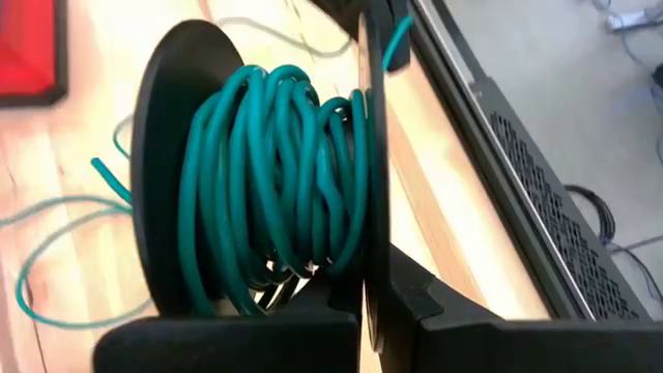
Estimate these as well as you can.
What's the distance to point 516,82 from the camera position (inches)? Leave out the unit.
58.4
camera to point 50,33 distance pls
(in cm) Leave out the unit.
23.4
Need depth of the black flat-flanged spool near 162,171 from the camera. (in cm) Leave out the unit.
7.6
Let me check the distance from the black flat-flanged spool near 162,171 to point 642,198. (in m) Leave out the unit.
1.944
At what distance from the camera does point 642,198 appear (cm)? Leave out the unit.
144.0
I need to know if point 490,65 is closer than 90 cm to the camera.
no
